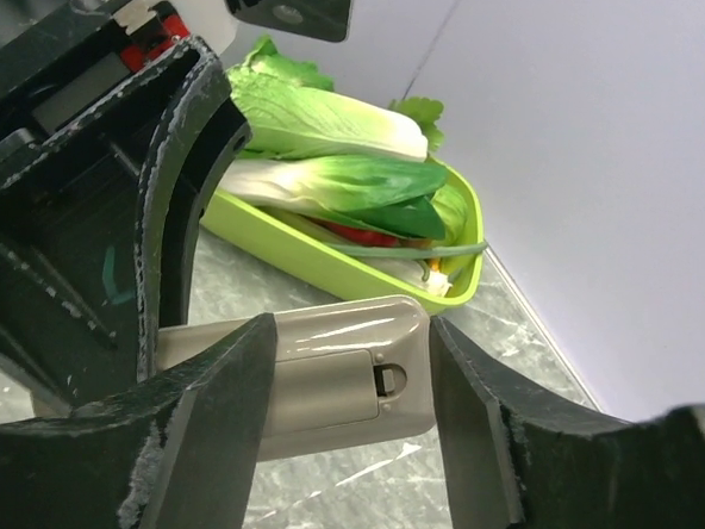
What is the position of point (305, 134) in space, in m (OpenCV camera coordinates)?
(-0.044, -0.123, 0.446)

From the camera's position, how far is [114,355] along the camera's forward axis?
0.449 ft

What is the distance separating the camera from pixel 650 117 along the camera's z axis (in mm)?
526

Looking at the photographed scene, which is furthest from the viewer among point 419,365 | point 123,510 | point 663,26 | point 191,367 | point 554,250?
point 554,250

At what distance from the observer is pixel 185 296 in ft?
0.56

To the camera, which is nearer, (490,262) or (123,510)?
(123,510)

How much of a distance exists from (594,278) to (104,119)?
61.6 cm

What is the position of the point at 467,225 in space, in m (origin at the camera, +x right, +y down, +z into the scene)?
(0.148, -0.050, 0.600)

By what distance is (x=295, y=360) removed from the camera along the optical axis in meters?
0.15

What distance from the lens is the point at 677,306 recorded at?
0.53 m

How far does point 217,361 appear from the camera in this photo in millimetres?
104

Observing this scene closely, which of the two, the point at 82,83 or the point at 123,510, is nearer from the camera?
the point at 123,510

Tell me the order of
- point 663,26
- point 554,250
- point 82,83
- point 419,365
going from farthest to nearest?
point 554,250
point 663,26
point 419,365
point 82,83

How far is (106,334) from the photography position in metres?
0.14

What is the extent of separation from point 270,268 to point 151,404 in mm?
441

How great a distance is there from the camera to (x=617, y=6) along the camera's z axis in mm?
543

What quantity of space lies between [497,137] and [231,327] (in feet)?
2.12

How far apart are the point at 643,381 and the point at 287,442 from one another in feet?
1.88

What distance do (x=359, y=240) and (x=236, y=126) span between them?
30.6 cm

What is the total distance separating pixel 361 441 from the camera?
15.1 centimetres

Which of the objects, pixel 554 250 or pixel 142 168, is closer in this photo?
pixel 142 168

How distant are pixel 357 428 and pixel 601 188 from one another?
21.91 inches

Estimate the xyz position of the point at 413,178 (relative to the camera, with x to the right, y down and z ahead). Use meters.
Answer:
(0.058, -0.082, 0.445)
